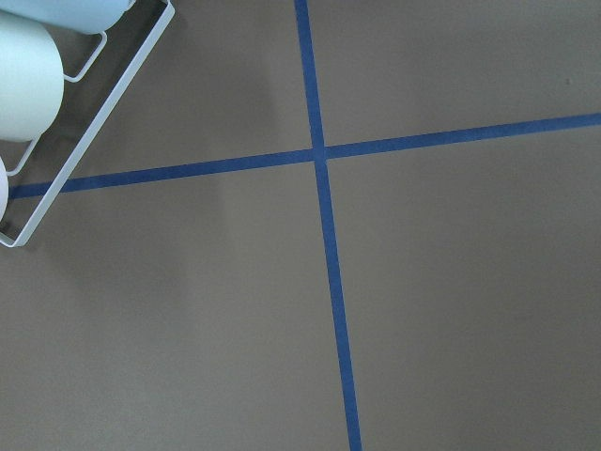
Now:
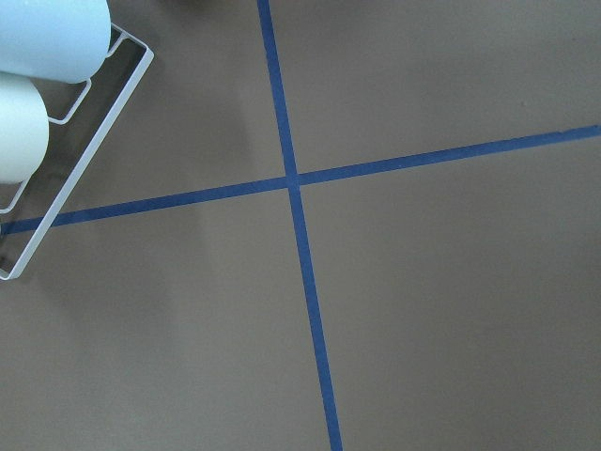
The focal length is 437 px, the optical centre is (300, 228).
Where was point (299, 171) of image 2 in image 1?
[326, 144]
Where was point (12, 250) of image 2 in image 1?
[18, 216]
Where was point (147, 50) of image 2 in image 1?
[168, 5]
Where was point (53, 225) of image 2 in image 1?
[63, 191]
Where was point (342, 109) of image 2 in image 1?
[375, 78]
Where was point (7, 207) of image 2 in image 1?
[13, 169]
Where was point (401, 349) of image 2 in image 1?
[426, 336]
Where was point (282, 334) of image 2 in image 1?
[301, 316]
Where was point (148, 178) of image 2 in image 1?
[165, 144]
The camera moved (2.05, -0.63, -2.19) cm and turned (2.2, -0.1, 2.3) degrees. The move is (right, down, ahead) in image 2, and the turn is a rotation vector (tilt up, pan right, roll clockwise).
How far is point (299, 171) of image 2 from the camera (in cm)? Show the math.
Same point in image 1: (326, 144)
Lens distortion: small
Corrected for the turn = (326, 144) rotated by (-2.2, 0.1, -2.3) degrees = (324, 160)
Disparity in x = 324 − 299 = 25 px
Pixels from centre = 324 − 300 = 24 px
Depth = (focal length × move right − pixels from centre × move ahead) / disparity = (437 × 2.05 − 24 × (-2.19)) / 25 = (895.85 − (-52.56)) / 25 = 948.41 / 25 = 37.9 cm
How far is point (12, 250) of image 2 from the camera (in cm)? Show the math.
Same point in image 1: (18, 216)
Lens distortion: small
Corrected for the turn = (18, 216) rotated by (-2.2, 0.1, -2.3) degrees = (19, 244)
Disparity in x = 19 − 12 = 7 px, too small to triangulate
Estimated depth ≈ 36.9 cm
